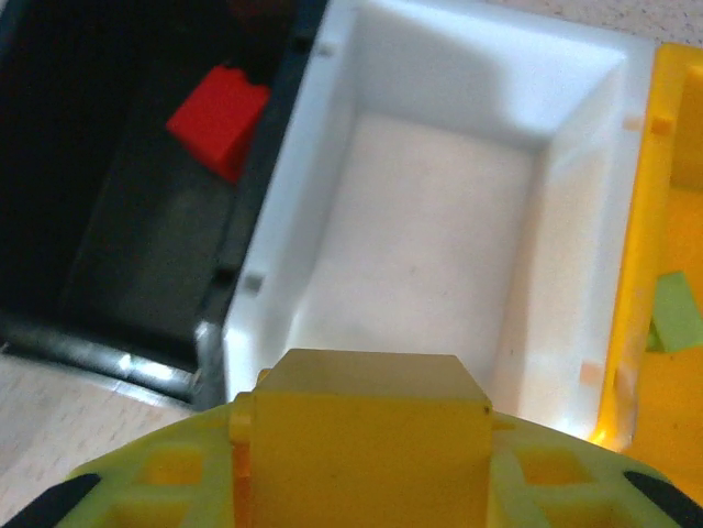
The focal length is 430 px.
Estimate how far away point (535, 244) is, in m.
0.20
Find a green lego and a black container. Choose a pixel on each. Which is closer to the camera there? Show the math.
Green lego: at (676, 311), depth ~ 18.0 cm
Black container: at (121, 209), depth ~ 22.6 cm
Compare the depths: 18.0 < 22.6
Closer to the camera: green lego
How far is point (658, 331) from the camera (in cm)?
17.8
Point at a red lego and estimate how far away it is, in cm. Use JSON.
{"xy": [216, 105], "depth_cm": 20.1}
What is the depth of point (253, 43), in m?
0.20
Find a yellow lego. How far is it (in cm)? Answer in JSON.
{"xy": [363, 422], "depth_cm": 6.3}
